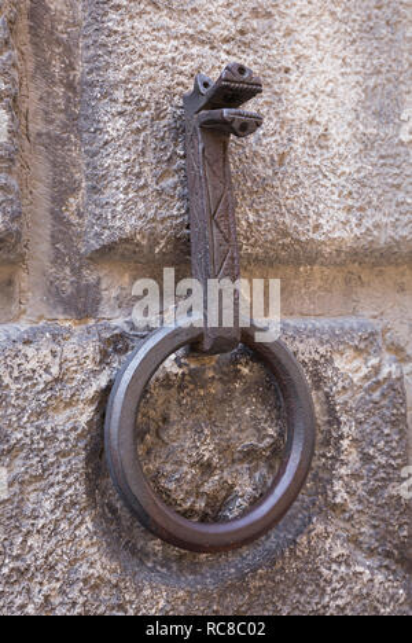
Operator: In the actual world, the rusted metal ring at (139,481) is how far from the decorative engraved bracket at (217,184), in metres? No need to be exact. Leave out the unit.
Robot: 0.26
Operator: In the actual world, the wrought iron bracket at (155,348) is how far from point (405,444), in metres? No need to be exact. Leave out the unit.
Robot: 0.28
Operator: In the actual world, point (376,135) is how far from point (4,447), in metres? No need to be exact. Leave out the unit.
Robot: 0.45
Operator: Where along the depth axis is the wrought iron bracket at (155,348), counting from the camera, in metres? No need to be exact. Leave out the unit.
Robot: 0.73
